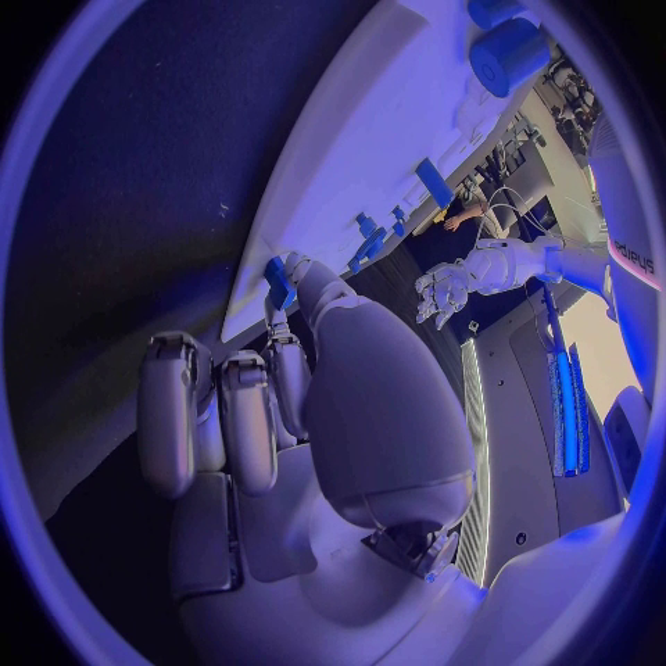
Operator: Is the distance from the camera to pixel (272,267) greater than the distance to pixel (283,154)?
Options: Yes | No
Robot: Yes
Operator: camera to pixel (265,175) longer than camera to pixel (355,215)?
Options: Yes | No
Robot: No
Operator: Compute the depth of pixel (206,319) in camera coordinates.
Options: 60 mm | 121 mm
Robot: 121 mm
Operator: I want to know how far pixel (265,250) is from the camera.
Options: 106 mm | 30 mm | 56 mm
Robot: 106 mm
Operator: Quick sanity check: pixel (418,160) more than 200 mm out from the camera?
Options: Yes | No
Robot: No
